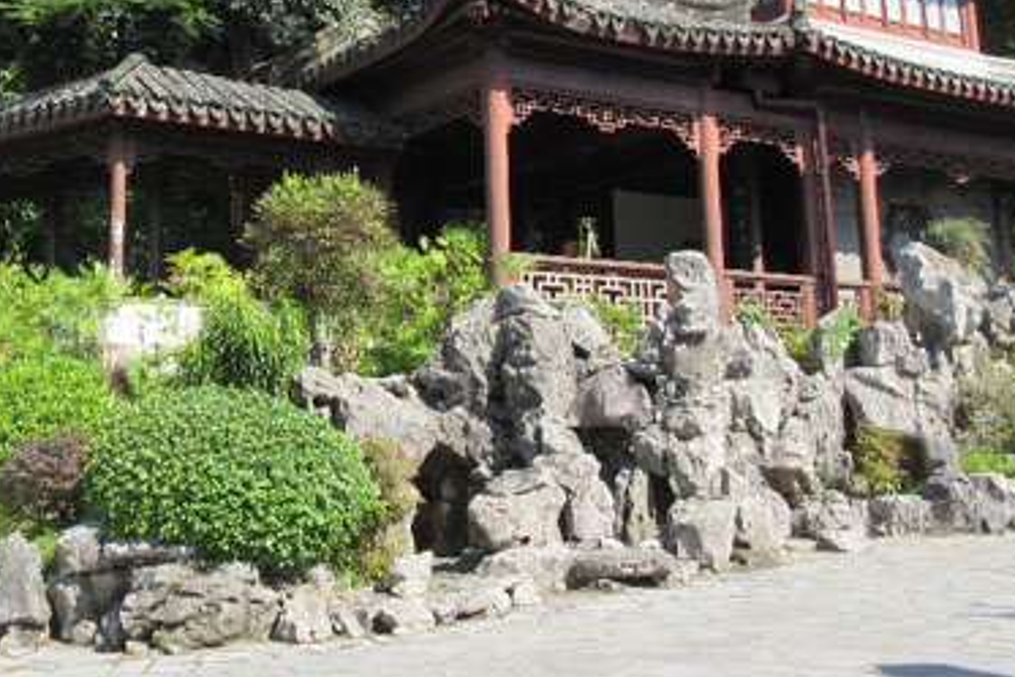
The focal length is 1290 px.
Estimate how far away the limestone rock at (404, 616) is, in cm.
725.8
